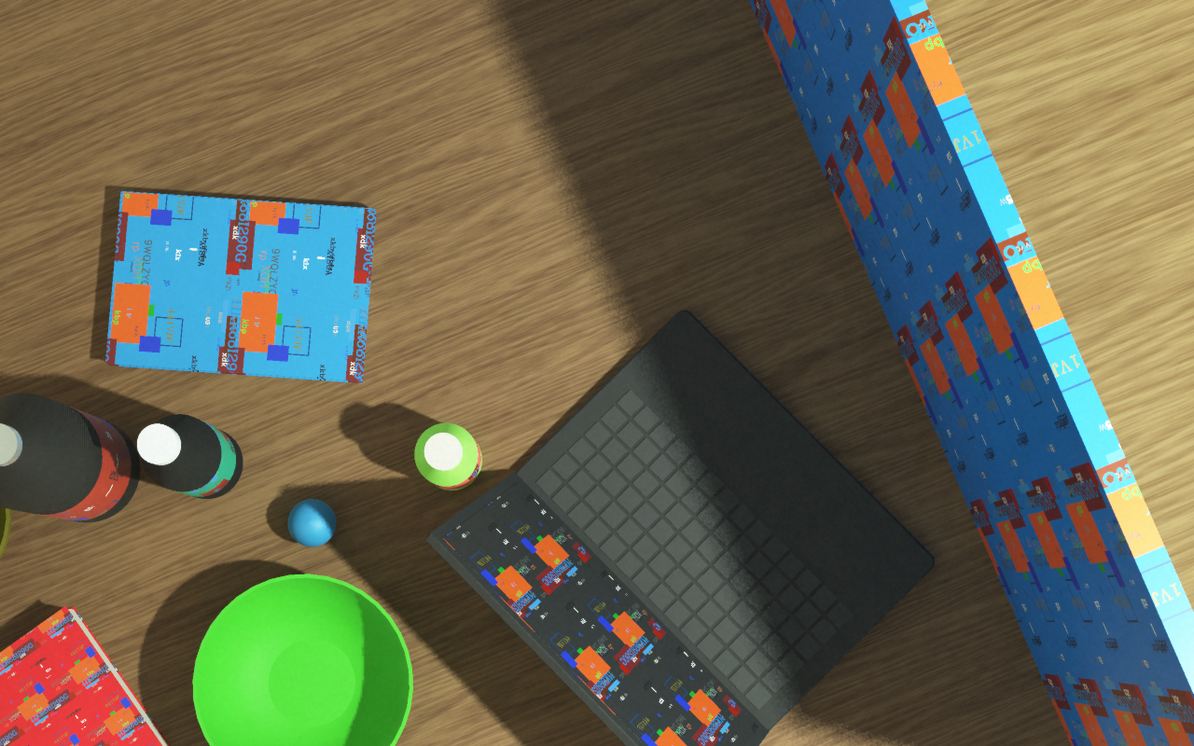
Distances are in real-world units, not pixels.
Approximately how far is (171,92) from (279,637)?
0.472 metres

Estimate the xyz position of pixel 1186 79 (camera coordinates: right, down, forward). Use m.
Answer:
(0.723, -0.360, 3.057)

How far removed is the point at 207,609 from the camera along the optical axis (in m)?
2.077

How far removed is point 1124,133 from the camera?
3.051m

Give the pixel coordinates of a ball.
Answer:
(312, 522)

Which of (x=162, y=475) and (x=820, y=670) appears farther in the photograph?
(x=820, y=670)

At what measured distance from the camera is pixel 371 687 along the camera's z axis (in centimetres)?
206.2

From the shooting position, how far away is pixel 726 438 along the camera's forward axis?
2.076 meters

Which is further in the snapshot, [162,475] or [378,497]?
[378,497]

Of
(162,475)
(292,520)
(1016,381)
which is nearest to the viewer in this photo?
(1016,381)

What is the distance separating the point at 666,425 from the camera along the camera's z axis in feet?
6.817

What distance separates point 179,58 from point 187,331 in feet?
0.781

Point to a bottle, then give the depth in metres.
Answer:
(190, 456), 1.915 metres

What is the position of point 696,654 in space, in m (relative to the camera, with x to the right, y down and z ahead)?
(0.082, 0.232, 2.059)

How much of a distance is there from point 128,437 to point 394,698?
1.029 ft

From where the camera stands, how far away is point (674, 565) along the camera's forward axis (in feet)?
6.779

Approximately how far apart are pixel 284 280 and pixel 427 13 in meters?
0.260

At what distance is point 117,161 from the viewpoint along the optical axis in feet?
6.941

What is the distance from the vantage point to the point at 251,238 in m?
2.089
